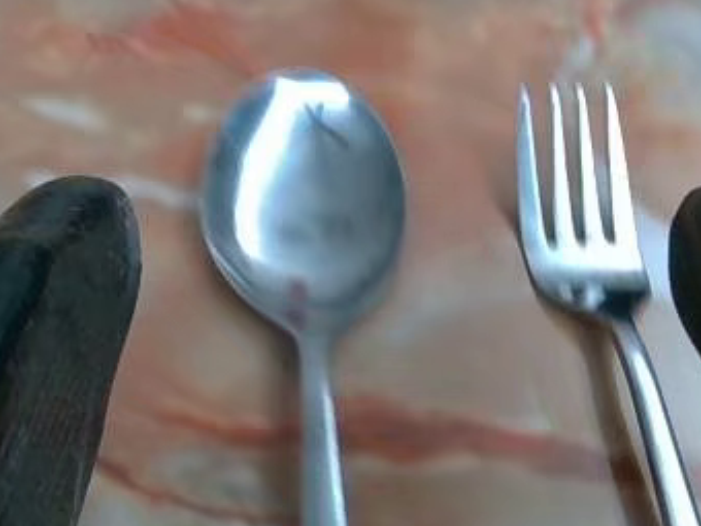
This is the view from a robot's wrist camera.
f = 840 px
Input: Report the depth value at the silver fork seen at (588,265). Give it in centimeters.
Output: Around 16.7 centimeters.
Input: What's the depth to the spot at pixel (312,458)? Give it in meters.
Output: Its depth is about 0.133 meters.
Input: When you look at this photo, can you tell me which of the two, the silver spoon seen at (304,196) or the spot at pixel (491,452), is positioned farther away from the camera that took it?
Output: the silver spoon seen at (304,196)
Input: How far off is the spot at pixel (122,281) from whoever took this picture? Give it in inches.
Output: Depth: 3.7 inches.
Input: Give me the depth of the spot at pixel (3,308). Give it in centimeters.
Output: Estimated at 6.5 centimeters.
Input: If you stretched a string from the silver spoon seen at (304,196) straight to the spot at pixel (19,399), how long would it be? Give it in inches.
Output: roughly 4.1 inches
